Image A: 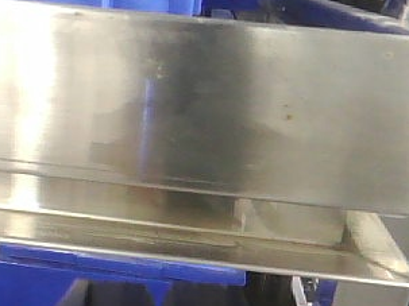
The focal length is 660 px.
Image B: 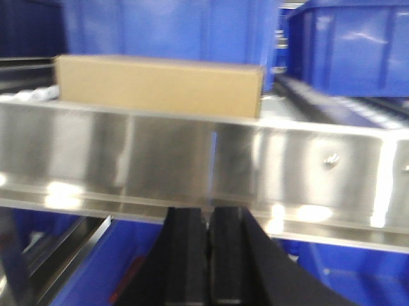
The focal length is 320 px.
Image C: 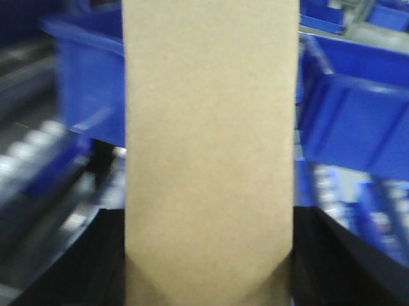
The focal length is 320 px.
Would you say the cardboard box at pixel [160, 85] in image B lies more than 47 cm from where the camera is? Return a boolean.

False

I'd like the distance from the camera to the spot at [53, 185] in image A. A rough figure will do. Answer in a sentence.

The depth is 28 cm.

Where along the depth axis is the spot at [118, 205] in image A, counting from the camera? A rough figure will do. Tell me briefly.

Looks like 28 cm.

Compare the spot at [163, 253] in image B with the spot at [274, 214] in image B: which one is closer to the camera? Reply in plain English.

The spot at [163, 253] in image B, by the look of it.

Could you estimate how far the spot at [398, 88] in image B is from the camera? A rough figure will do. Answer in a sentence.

I'd say 59 cm.

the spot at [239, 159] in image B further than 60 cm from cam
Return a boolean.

False

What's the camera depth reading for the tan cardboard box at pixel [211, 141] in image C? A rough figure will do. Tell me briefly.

Looks like 9 cm.

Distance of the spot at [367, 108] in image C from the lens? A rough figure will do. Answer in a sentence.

It's about 55 cm away.

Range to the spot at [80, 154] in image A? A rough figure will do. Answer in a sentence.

It's about 27 cm away.

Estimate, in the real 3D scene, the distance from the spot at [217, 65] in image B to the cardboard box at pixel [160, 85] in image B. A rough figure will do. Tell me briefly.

Estimated: 9 cm.

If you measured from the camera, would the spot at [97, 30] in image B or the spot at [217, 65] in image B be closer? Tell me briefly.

The spot at [217, 65] in image B.

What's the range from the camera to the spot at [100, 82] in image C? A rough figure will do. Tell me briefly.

Around 47 cm.

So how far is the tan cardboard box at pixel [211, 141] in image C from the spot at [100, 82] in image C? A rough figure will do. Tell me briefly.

Just about 42 cm.

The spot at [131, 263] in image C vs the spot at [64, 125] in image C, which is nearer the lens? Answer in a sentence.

It looks like the spot at [131, 263] in image C is nearer.

